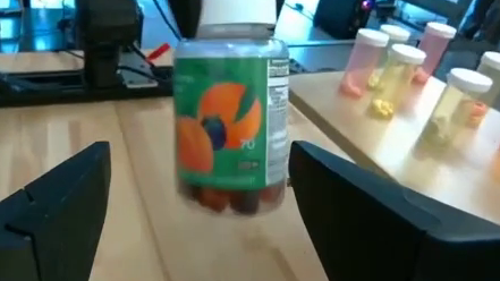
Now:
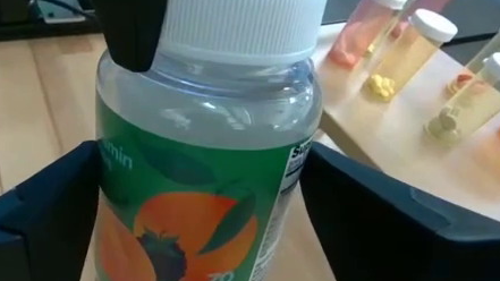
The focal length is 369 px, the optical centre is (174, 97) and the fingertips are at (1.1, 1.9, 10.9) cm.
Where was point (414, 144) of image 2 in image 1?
[410, 148]
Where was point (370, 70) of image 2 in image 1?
[371, 97]
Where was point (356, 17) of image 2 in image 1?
[354, 59]
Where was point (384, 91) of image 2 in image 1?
[384, 111]
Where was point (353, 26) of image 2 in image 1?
[354, 66]
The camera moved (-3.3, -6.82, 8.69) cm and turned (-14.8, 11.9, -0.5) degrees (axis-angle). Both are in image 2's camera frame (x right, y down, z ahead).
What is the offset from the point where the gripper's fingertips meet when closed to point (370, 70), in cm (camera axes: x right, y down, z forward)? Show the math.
In image 1: (371, 97)
Lens distortion: small
Corrected for the turn = (371, 97) rotated by (14.8, -11.9, 0.5) degrees = (286, 5)
Parallax in x = 286 - 370 = -84 px
Pixels from centre = 286 - 174 = 112 px
Depth = (focal length * move right - pixels from centre * move ahead) / parallax = (369 * (-3.3) - 112 * 8.69) / (-84) = (-1217.7 - 973.28) / (-84) = -2190.98 / (-84) = 26.1 cm
Right of the camera = (x - centre x) * depth / focal length = (370 - 174) * 26.1 / 369 = 13.9 cm
Down from the camera = (y - centre y) * depth / focal length = (70 - 97) * 26.1 / 369 = -1.9 cm
From the fingertips = (right, down, depth) - fingertips = (13.9, -1.9, 26.1) - (1.1, 1.9, 10.9) = (12.8, -3.8, 15.2) cm
Is that point where the fingertips would close? no
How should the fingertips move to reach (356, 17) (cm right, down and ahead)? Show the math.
In image 1: (354, 59)
Lens distortion: small
Corrected for the turn = (354, 59) rotated by (14.8, -11.9, 0.5) degrees = (275, -34)
Parallax in x = 275 - 356 = -81 px
Pixels from centre = 275 - 174 = 101 px
Depth = (focal length * move right - pixels from centre * move ahead) / parallax = (369 * (-3.3) - 101 * 8.69) / (-81) = (-1217.7 - 877.69) / (-81) = -2095.39 / (-81) = 25.9 cm
Right of the camera = (x - centre x) * depth / focal length = (356 - 174) * 25.9 / 369 = 12.8 cm
Down from the camera = (y - centre y) * depth / focal length = (17 - 97) * 25.9 / 369 = -5.6 cm
From the fingertips = (right, down, depth) - fingertips = (12.8, -5.6, 25.9) - (1.1, 1.9, 10.9) = (11.7, -7.5, 15.0) cm
Is that point where the fingertips would close? no
